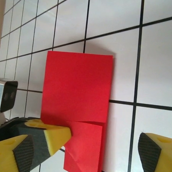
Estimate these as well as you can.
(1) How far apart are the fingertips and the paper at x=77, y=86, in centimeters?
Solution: Looks like 12.5 cm.
